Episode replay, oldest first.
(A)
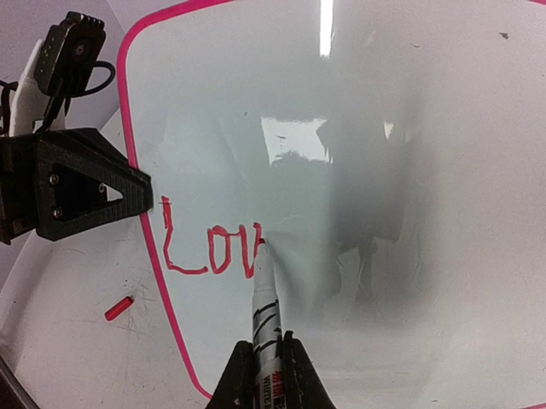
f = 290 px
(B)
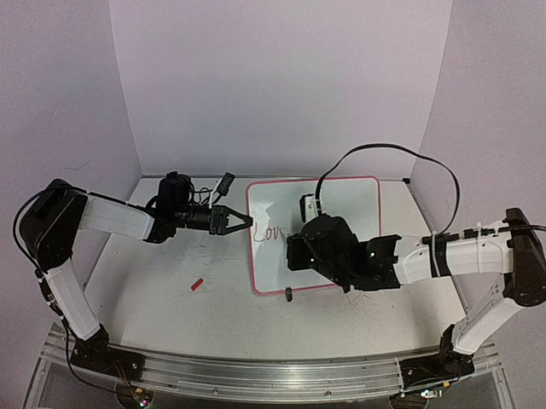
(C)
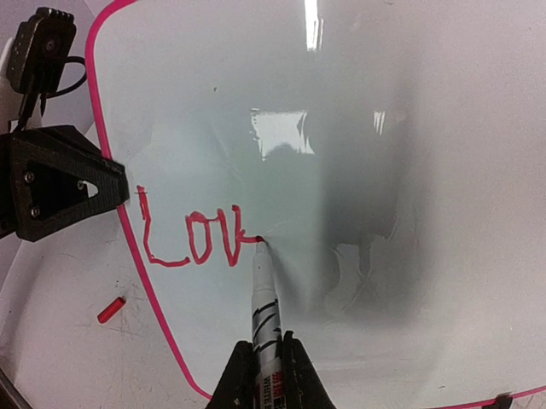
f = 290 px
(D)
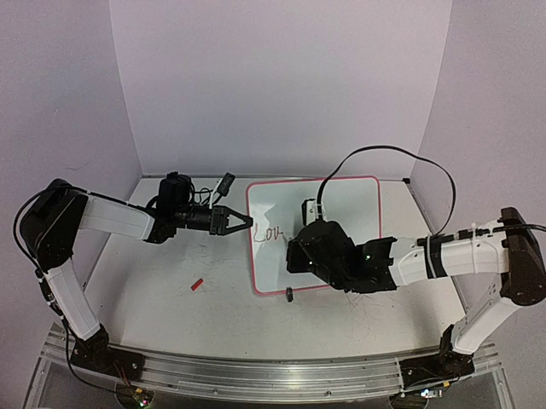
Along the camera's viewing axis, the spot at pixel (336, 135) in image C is eleven centimetres out.
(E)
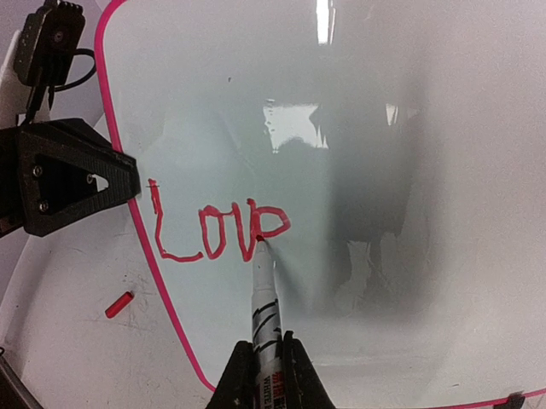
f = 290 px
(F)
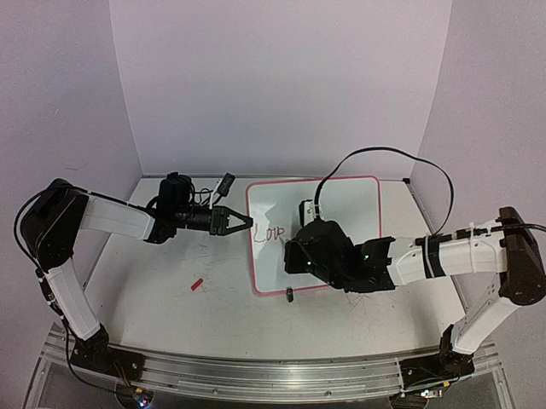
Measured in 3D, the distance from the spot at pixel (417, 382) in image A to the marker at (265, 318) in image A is fourteen centimetres.
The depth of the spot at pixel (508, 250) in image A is eleven centimetres.
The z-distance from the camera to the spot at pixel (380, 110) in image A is eleven centimetres.
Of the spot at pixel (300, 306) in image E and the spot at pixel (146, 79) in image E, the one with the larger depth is the spot at pixel (300, 306) in image E.
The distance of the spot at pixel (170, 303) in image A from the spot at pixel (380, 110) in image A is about seventeen centimetres.
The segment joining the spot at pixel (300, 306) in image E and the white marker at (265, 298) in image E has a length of five centimetres.
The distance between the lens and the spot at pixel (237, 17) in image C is ten centimetres.
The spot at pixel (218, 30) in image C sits eleven centimetres from the camera.
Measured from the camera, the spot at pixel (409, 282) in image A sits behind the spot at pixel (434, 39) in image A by four centimetres.
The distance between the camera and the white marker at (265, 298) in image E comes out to eleven centimetres.
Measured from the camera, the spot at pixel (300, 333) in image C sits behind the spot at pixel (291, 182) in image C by three centimetres.
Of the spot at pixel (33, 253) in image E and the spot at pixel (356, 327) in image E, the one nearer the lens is the spot at pixel (356, 327) in image E.
